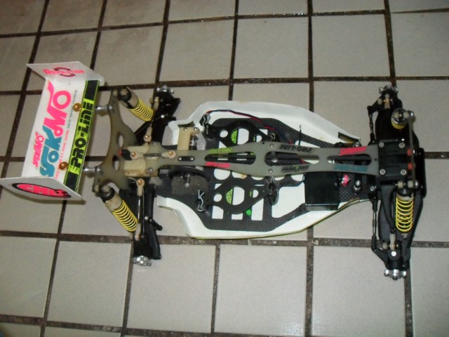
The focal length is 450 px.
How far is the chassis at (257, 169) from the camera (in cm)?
48.6
